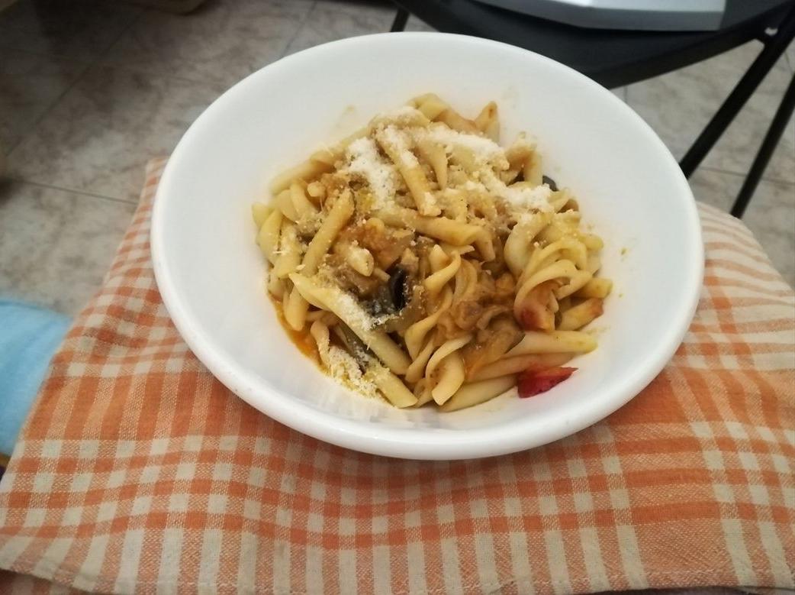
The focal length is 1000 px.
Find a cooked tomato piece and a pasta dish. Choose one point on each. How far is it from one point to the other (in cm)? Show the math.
Cooked tomato piece: pixel (542, 380), depth ≈ 39.1 cm
Pasta dish: pixel (433, 260), depth ≈ 41.0 cm
Difference across the image ≈ 6.4 cm
Depth difference = 41.0 − 39.1 = 1.9 cm
Straight-line distance = √(difference across the image² + depth difference²) = √(6.4² + 1.9²) = 6.7 cm
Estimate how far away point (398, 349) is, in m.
0.410
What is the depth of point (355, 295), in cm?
41.2
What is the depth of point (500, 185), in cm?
43.3
